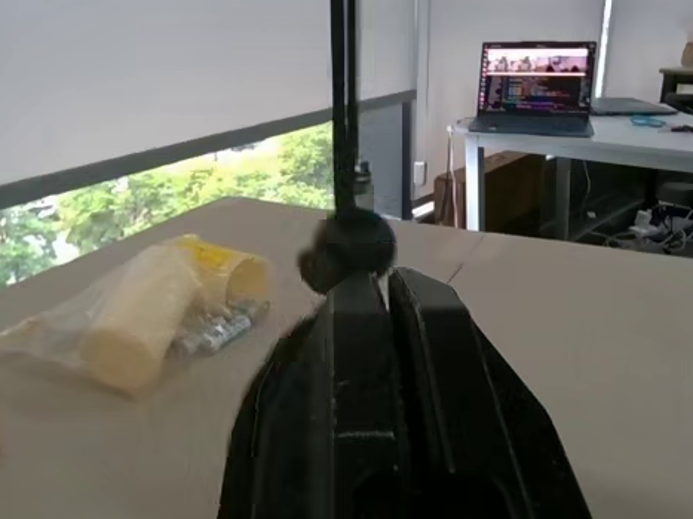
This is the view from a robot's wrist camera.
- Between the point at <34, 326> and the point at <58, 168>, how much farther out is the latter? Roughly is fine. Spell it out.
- three hundred fifty-four millimetres
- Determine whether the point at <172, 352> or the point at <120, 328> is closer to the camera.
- the point at <120, 328>
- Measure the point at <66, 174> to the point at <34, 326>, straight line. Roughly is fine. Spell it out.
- four hundred twenty-six millimetres
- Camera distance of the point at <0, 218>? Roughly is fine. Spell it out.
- seven hundred fifteen millimetres
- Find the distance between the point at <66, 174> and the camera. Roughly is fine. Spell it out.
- seven hundred fifty-seven millimetres
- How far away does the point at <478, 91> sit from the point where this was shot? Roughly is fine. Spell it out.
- one thousand four hundred eighty-two millimetres
